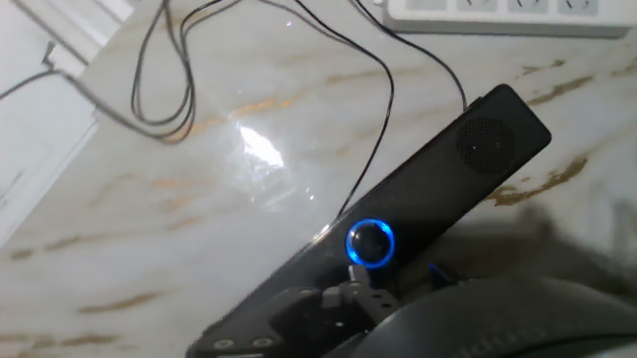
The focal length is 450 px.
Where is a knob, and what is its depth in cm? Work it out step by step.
Location: (370, 244)
Edge pixels: (370, 219), (370, 268)
Apparent size = 268 - 219 = 49 px
Physical size ~ 3.6 cm
Depth = focal length * physical size / apparent size = 450 * 3.6 / 49 = 33.1 cm
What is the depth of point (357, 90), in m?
0.395
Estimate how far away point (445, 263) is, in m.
0.394
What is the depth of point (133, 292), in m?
0.384
